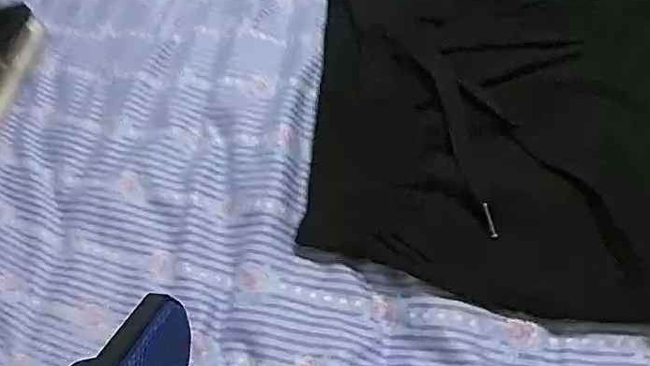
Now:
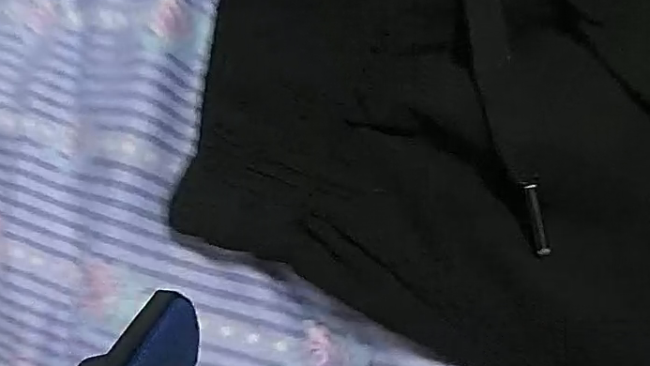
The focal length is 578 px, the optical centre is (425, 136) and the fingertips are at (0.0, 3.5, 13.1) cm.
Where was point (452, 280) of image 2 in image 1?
[451, 257]
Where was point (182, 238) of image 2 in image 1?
[302, 251]
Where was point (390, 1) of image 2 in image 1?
[409, 125]
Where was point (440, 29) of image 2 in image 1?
[437, 137]
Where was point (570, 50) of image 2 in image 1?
[507, 142]
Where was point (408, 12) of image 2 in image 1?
[420, 130]
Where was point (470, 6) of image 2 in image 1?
[450, 126]
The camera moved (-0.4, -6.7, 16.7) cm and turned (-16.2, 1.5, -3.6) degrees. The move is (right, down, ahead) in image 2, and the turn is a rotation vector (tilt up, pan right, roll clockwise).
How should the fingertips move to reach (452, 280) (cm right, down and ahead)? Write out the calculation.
Match in image 1: (451, 257)
Lens distortion: small
Corrected for the turn = (451, 257) rotated by (16.2, -1.5, 3.6) degrees = (433, 93)
Shift in y = 93 − 280 = -187 px
Pixels from centre = 93 − 136 = -43 px
Depth = (focal length × move down − pixels from centre × move ahead) / shift = (578 × (-6.7) − (-43) × 16.7) / (-187) = (-3872.6 − (-718.1)) / (-187) = -3154.5 / (-187) = 16.9 cm
Right of the camera = (x − centre x) × depth / focal length = (452 − 425) × 16.9 / 578 = 0.8 cm
Down from the camera = (y − centre y) × depth / focal length = (280 − 136) × 16.9 / 578 = 4.2 cm
From the fingertips = (right, down, depth) − fingertips = (0.8, 4.2, 16.9) − (0.0, 3.5, 13.1) = (0.8, 0.7, 3.8) cm
If I closed now, would that point be between the fingertips? no
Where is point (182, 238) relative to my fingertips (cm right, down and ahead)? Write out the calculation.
Match in image 1: (302, 251)
Lens distortion: large, but it has little effect on this depth
Corrected for the turn = (302, 251) rotated by (16.2, -1.5, 3.6) degrees = (286, 78)
Shift in y = 78 − 238 = -160 px
Pixels from centre = 78 − 136 = -58 px
Depth = (focal length × move down − pixels from centre × move ahead) / shift = (578 × (-6.7) − (-58) × 16.7) / (-160) = (-3872.6 − (-968.6)) / (-160) = -2904 / (-160) = 18.1 cm
Right of the camera ≈ -8.2 cm
Down from the camera ≈ 3.4 cm
From the fingertips = (right, down, depth) − fingertips = (-8.2, 3.4, 18.1) − (0.0, 3.5, 13.1) = (-8.2, -0.1, 5.0) cm
If I closed now, would that point be between the fingertips? no
